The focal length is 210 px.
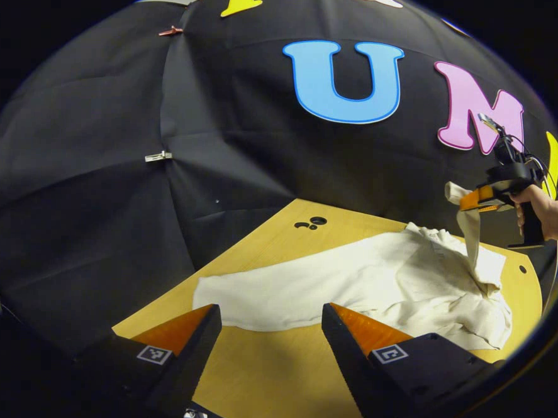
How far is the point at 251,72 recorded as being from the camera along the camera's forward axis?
0.492 meters

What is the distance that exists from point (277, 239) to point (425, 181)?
47.4 cm

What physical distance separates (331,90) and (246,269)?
55.4 cm

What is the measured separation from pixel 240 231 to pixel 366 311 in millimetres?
631

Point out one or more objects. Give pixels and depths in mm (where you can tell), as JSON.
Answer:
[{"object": "wooden table", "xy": [272, 378]}, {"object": "black cloth wall", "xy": [121, 176], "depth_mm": 513}, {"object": "cream garment", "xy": [348, 283], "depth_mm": 358}]

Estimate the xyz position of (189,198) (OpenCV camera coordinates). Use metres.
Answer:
(-0.333, -0.048, 0.696)

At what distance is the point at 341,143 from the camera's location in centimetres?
53.8

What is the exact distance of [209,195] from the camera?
74.3 centimetres

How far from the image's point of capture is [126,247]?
0.548m

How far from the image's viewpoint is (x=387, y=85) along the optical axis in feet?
1.182

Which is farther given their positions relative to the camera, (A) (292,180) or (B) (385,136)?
(A) (292,180)

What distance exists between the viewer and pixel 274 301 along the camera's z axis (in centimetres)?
32.6

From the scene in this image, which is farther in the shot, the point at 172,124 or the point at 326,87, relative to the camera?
the point at 172,124

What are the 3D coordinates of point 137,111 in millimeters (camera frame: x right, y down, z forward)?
(-481, -394, 489)

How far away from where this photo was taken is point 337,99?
0.448 meters

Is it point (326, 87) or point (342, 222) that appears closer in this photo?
point (326, 87)

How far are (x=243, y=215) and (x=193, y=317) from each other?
0.711m

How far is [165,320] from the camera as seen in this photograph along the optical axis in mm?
264
